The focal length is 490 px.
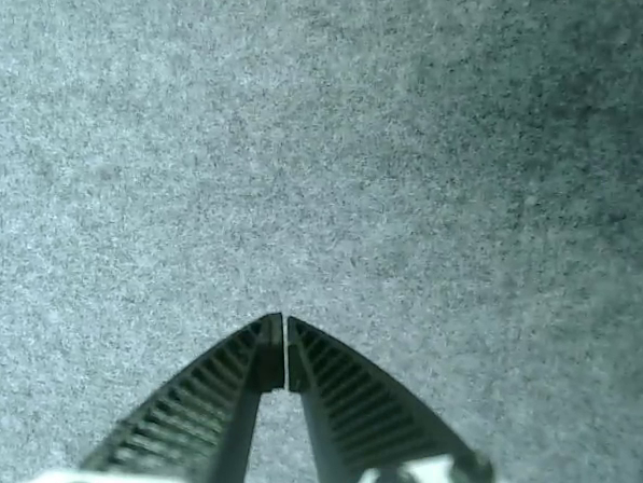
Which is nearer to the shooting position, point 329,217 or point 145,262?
point 329,217

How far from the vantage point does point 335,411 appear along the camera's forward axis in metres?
0.10

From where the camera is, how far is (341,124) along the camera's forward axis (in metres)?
0.26

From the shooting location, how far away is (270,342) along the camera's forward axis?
122 mm

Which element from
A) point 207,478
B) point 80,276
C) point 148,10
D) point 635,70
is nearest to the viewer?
point 207,478

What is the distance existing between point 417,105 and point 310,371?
0.18 meters

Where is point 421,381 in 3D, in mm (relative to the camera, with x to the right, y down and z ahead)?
(54, 75, 264)

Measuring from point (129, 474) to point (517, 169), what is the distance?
0.22m

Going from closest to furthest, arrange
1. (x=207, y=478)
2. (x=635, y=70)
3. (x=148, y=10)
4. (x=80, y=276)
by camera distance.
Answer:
(x=207, y=478), (x=635, y=70), (x=148, y=10), (x=80, y=276)

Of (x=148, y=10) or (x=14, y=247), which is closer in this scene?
(x=148, y=10)

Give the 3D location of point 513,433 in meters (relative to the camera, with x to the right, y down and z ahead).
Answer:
(0.100, 0.100, 0.257)

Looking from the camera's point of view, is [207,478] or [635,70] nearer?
[207,478]

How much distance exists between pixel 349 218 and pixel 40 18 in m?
0.22

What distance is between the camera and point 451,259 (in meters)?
0.25

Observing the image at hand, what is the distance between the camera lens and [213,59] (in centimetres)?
26.7

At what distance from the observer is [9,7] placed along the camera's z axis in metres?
0.29

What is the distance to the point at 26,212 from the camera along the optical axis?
305 mm

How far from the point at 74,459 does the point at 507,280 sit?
0.30 metres

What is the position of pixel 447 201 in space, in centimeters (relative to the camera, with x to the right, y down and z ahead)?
(6.4, -2.1, 25.0)

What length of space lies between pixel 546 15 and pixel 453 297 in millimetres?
140

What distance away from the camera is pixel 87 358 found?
0.31 meters

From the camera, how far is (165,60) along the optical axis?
10.75 inches

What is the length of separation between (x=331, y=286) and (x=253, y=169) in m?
0.08
